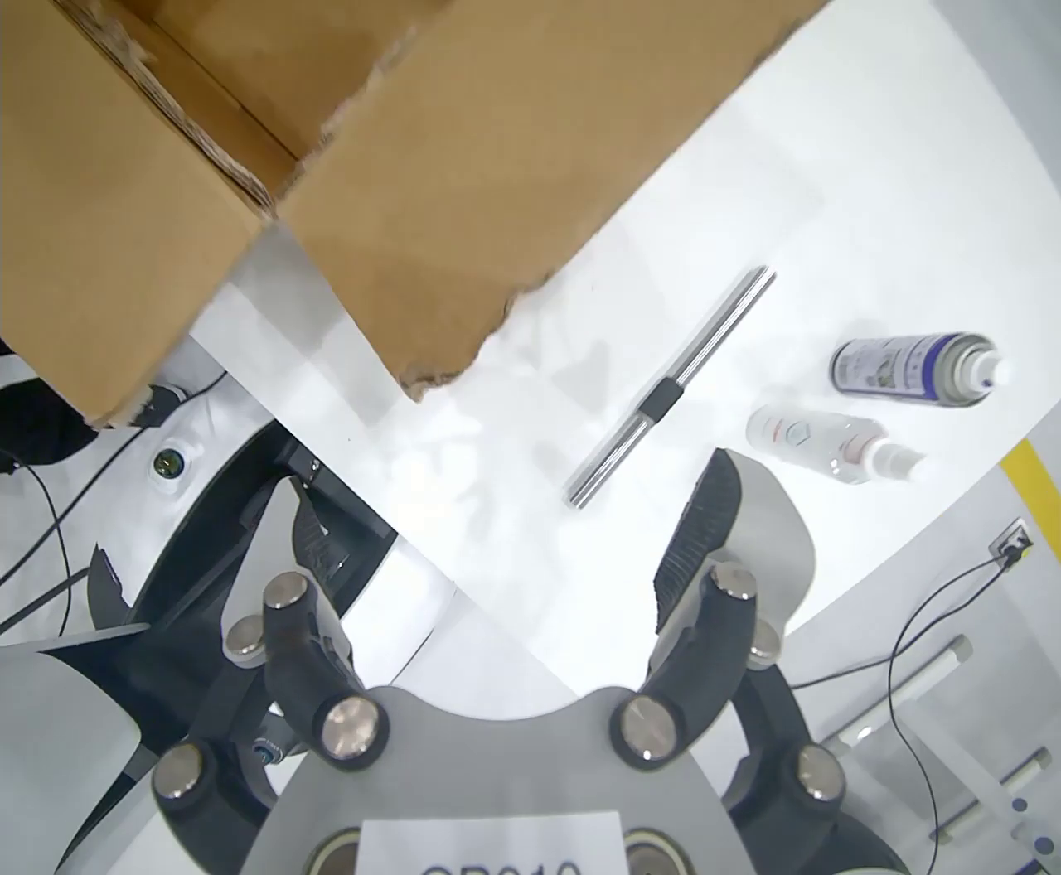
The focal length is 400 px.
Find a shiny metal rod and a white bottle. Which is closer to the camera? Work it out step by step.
Shiny metal rod: at (757, 281), depth ≈ 30.1 cm
White bottle: at (841, 447), depth ≈ 21.7 cm
Comparison: 21.7 < 30.1
Closer to the camera: white bottle
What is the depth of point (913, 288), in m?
0.296
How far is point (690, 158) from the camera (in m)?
0.292
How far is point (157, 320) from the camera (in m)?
0.162
